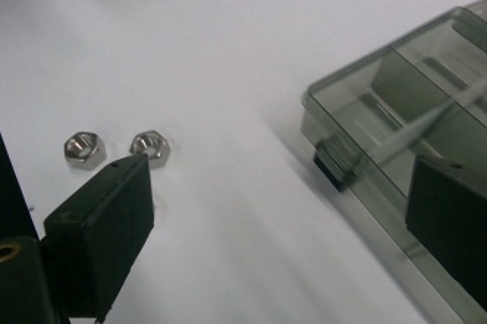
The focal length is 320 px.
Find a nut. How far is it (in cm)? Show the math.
Position in the image: (84, 145)
Edges: (65, 151), (104, 151)
Apparent size = 104 - 65 = 39 px
Actual size ~ 2.2 cm
Distance = focal length * actual size / apparent size = 320 * 2.2 / 39 = 18.1 cm
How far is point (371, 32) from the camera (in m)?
0.26
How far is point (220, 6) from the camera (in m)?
0.27
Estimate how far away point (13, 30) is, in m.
0.26
